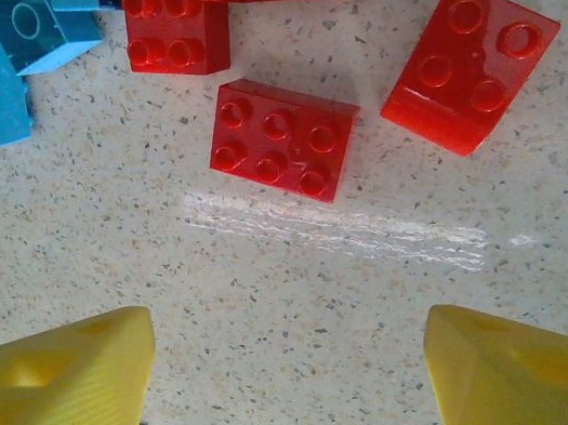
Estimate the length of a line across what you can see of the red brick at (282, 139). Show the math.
Actual size ≈ 4.7 cm
Edges: (214, 122), (346, 155)
Size in the image = √((346 − 214)² + (155 − 122)²) = 136 px
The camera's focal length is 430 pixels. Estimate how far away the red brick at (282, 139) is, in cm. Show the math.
Depth = focal length × actual size / size in the image = 430 × 4.7 / 136 = 14.9 cm
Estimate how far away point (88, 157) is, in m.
0.20
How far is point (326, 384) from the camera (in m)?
0.20
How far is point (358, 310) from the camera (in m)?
0.18
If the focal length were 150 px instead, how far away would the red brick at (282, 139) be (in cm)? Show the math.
Depth = focal length × actual size / size in the image = 150 × 4.7 / 136 = 5.2 cm
